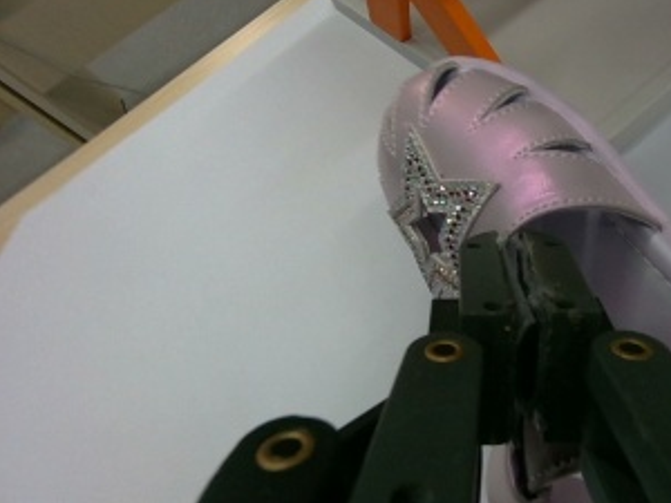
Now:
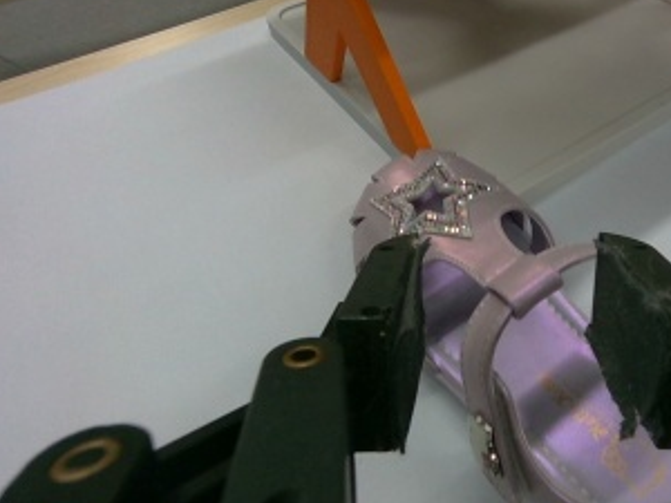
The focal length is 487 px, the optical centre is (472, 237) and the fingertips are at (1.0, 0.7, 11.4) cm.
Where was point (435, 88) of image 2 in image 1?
[513, 19]
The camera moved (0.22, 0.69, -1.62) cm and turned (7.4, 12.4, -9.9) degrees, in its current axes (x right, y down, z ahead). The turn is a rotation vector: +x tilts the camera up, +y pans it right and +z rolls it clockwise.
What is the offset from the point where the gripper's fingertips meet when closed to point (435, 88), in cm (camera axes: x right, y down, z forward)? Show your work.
Match in image 1: (513, 19)
Lens distortion: small
Corrected for the turn = (513, 19) rotated by (-7.4, -12.4, 9.9) degrees = (438, 92)
Parallax in y = 92 - 88 = 4 px, too small to triangulate
Estimated depth: about 28.9 cm
Right of the camera = (x - centre x) * depth / focal length = (435 - 472) * 28.9 / 487 = -2.2 cm
Down from the camera = (y - centre y) * depth / focal length = (88 - 237) * 28.9 / 487 = -8.8 cm
From the fingertips = (right, down, depth) - fingertips = (-2.2, -8.8, 28.9) - (1.0, 0.7, 11.4) = (-3.2, -9.5, 17.5) cm
Between the fingers? no
